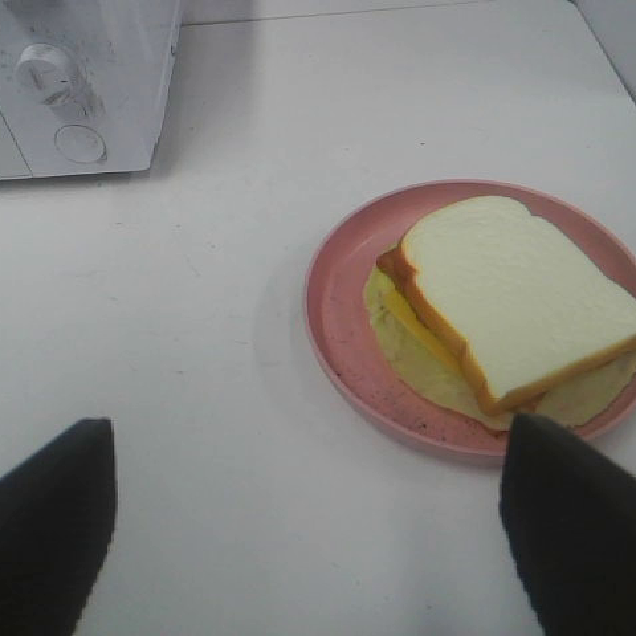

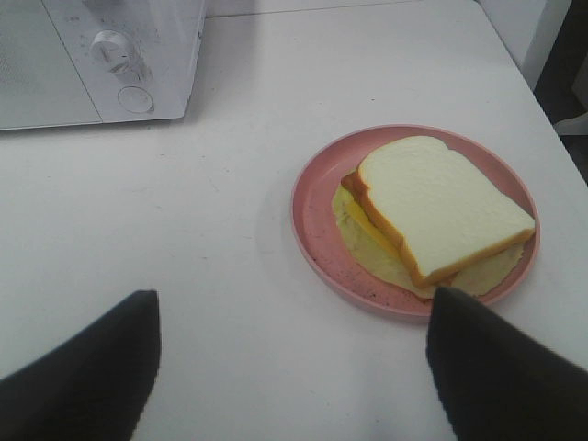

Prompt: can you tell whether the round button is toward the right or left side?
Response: Left.

